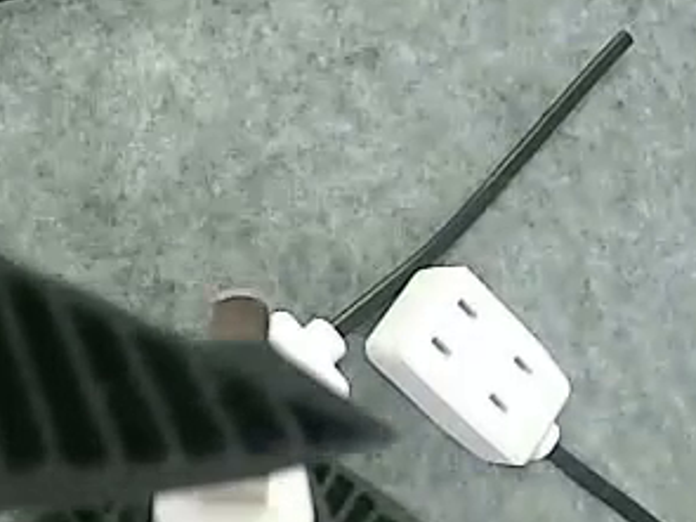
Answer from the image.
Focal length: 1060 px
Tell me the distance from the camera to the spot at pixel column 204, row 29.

0.278 meters.

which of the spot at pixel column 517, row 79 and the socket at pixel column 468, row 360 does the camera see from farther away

The spot at pixel column 517, row 79.

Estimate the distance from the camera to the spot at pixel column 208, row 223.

0.266 meters.

